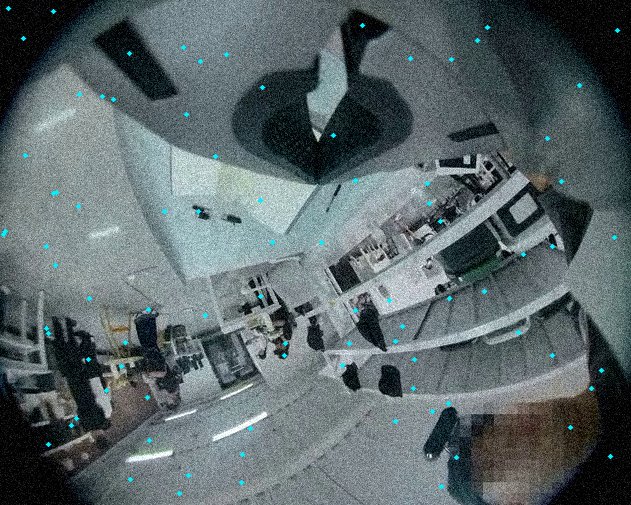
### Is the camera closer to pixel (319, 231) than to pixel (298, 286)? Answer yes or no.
yes

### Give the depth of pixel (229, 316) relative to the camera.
3507 millimeters

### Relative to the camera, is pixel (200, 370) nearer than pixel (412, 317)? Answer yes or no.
no

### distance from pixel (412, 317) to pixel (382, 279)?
644 millimeters

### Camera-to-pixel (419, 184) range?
810 millimeters

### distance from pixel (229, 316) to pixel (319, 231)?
3992 millimeters

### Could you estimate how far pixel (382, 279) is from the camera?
730 millimeters

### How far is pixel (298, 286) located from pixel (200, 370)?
5607 millimeters

